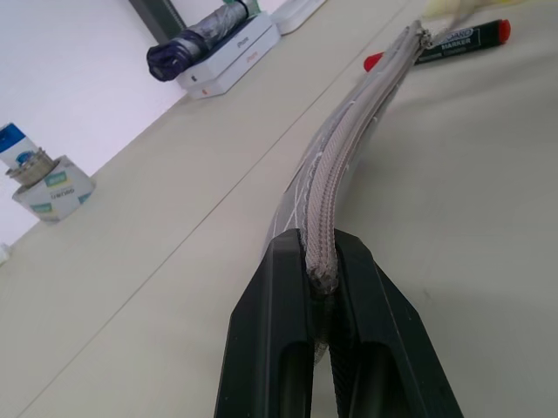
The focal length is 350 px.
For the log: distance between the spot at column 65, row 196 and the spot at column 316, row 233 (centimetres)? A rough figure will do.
That's roughly 52 centimetres.
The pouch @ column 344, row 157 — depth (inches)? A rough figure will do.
3 inches or so.
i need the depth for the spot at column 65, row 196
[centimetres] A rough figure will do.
That's 49 centimetres.
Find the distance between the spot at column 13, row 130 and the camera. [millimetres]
It's about 457 millimetres away.
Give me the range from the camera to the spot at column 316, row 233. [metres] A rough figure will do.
The spot at column 316, row 233 sits about 0.07 metres away.
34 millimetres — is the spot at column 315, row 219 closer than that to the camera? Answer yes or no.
no
